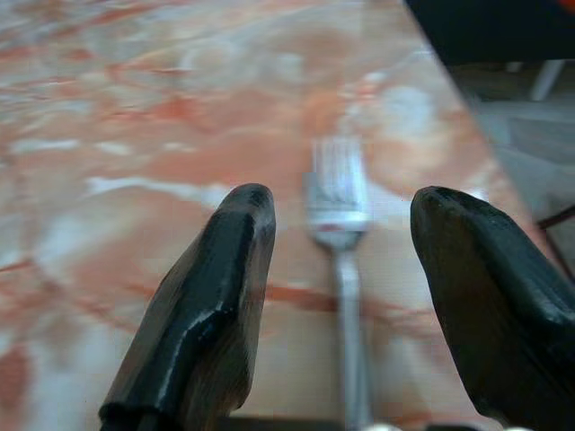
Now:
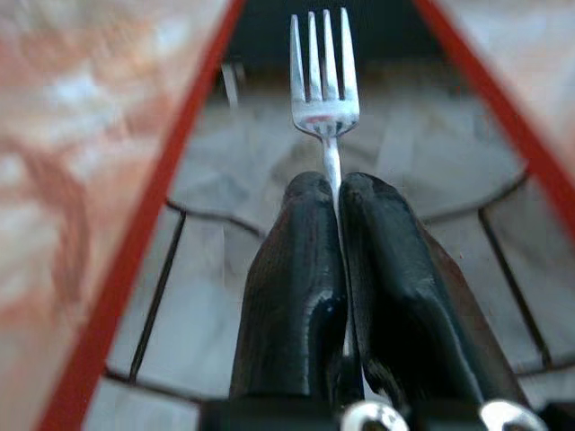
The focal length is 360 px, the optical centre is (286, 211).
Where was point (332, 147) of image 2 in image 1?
moved
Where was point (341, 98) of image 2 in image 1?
moved
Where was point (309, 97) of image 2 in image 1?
moved
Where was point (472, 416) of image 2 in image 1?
on the gripper
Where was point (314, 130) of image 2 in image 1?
moved
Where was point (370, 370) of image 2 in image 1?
on the gripper
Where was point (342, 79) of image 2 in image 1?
moved
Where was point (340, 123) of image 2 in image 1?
moved
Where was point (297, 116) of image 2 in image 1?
moved
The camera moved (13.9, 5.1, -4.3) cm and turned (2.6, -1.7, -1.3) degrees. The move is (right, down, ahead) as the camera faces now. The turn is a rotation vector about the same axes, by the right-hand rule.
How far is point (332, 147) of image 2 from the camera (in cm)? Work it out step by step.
In image 1: it moved, so can't triangulate
Depth ≈ 11.9 cm
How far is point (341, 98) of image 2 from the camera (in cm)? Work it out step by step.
In image 1: it moved, so can't triangulate
Depth ≈ 12.2 cm
